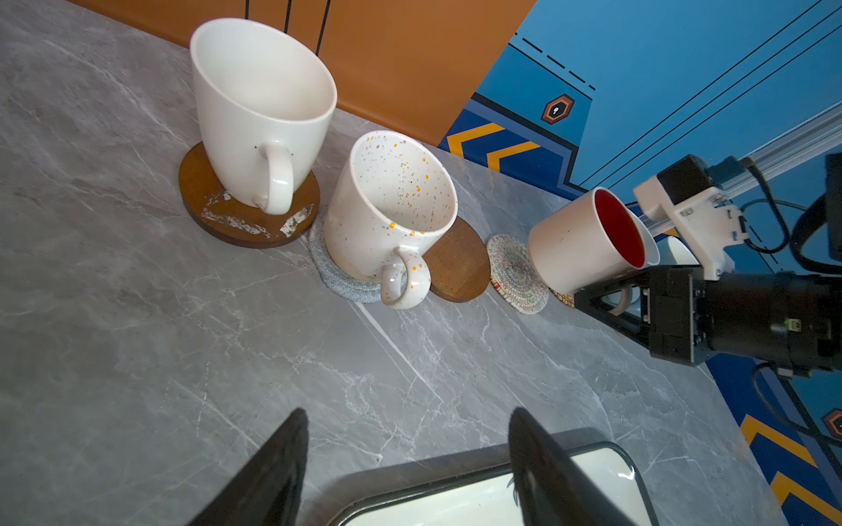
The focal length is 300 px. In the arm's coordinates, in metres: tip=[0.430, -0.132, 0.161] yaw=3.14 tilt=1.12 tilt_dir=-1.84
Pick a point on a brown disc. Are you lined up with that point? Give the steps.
Brown disc: pixel (457, 256)
Going straight down, the gripper lands at: (304, 449)
Error right in the image: about 0.137 m
Error up in the image: about 0.179 m
Image right, in the arm's axes = (cos(yaw), sin(yaw)) = (cos(3.14), sin(3.14)) = (-1.000, 0.002)
Image up, in the arm's axes = (-sin(yaw), cos(yaw)) = (-0.002, -1.000)
Move = error right * image right + error up * image up = 0.137 * (-1.000, 0.002) + 0.179 * (-0.002, -1.000) = (-0.137, -0.179) m
New position = tip + move = (0.430, -0.132) + (-0.137, -0.179) = (0.293, -0.311) m
Distance to move = sqrt((-0.137)^2 + (-0.179)^2) = 0.225 m
Lined up (within 0.02 m)? 0.225 >= 0.02, so no
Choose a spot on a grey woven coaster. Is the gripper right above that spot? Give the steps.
Grey woven coaster: pixel (515, 280)
Going straight down, the gripper lands at: (304, 449)
Error right in the image: about 0.232 m
Error up in the image: about 0.176 m
Image right, in the arm's axes = (cos(yaw), sin(yaw)) = (cos(3.14), sin(3.14)) = (-1.000, 0.002)
Image up, in the arm's axes = (-sin(yaw), cos(yaw)) = (-0.002, -1.000)
Move = error right * image right + error up * image up = 0.232 * (-1.000, 0.002) + 0.176 * (-0.002, -1.000) = (-0.232, -0.176) m
New position = tip + move = (0.430, -0.132) + (-0.232, -0.176) = (0.198, -0.308) m
Distance to move = sqrt((-0.232)^2 + (-0.176)^2) = 0.291 m
Lined up (within 0.02 m)? 0.291 >= 0.02, so no
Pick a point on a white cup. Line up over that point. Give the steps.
White cup: pixel (264, 88)
Going straight down, the gripper lands at: (304, 449)
Error right in the image: about -0.086 m
Error up in the image: about 0.213 m
Image right, in the arm's axes = (cos(yaw), sin(yaw)) = (cos(3.14), sin(3.14)) = (-1.000, 0.002)
Image up, in the arm's axes = (-sin(yaw), cos(yaw)) = (-0.002, -1.000)
Move = error right * image right + error up * image up = -0.086 * (-1.000, 0.002) + 0.213 * (-0.002, -1.000) = (0.086, -0.213) m
New position = tip + move = (0.430, -0.132) + (0.086, -0.213) = (0.516, -0.345) m
Distance to move = sqrt(0.086^2 + (-0.213)^2) = 0.230 m
Lined up before the move (within 0.02 m)? 0.230 >= 0.02, so no
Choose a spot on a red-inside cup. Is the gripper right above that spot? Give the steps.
Red-inside cup: pixel (618, 225)
Going straight down, the gripper lands at: (304, 449)
Error right in the image: about 0.269 m
Error up in the image: about 0.191 m
Image right, in the arm's axes = (cos(yaw), sin(yaw)) = (cos(3.14), sin(3.14)) = (-1.000, 0.002)
Image up, in the arm's axes = (-sin(yaw), cos(yaw)) = (-0.002, -1.000)
Move = error right * image right + error up * image up = 0.269 * (-1.000, 0.002) + 0.191 * (-0.002, -1.000) = (-0.269, -0.190) m
New position = tip + move = (0.430, -0.132) + (-0.269, -0.190) = (0.161, -0.322) m
Distance to move = sqrt((-0.269)^2 + (-0.190)^2) = 0.329 m
Lined up (within 0.02 m)? 0.329 >= 0.02, so no
